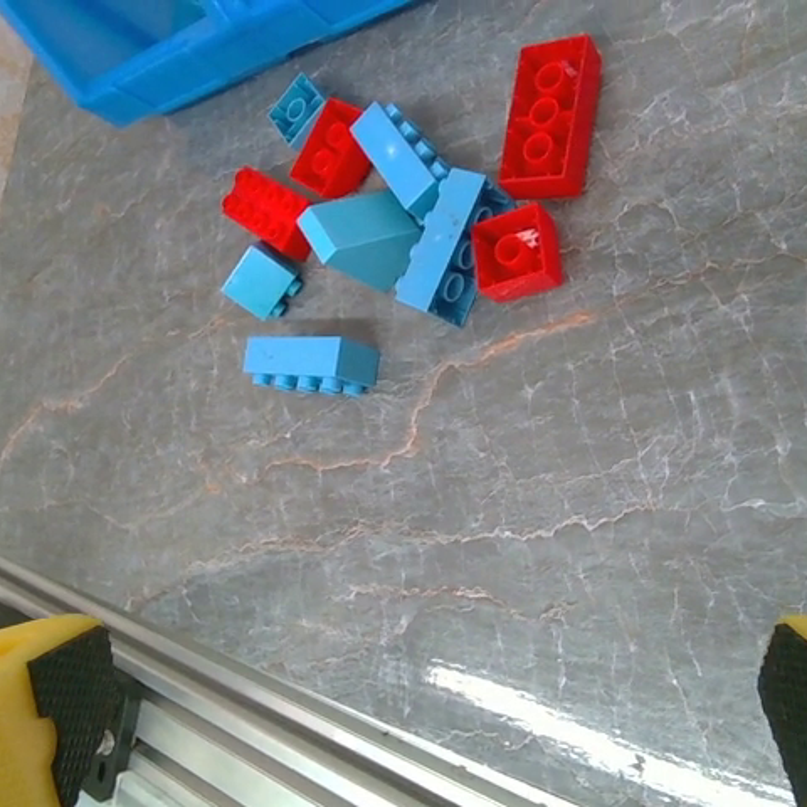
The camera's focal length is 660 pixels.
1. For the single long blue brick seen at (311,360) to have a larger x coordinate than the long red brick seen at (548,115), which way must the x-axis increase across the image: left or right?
left
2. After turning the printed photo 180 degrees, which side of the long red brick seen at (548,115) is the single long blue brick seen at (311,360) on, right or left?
right
